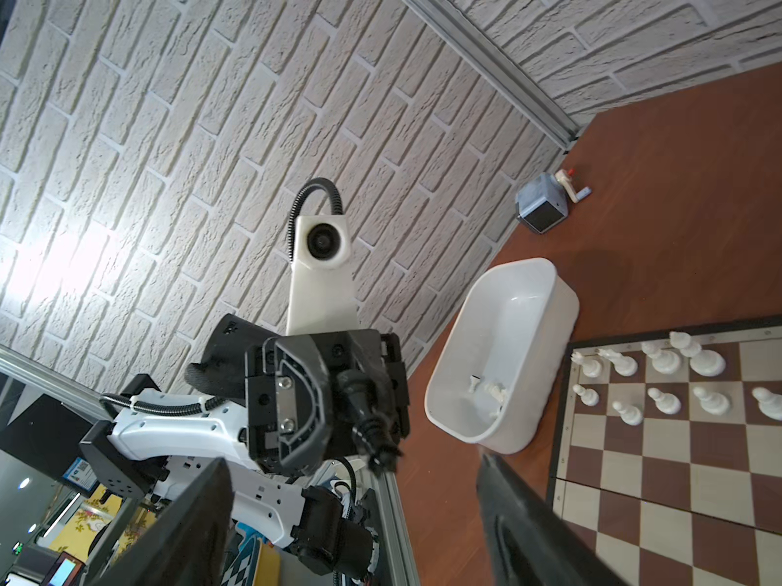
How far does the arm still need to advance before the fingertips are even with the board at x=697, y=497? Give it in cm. approximately 8.3cm
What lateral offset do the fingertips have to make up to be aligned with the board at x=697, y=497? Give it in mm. right 250mm
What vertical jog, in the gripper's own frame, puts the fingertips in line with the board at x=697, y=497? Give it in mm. down 146mm
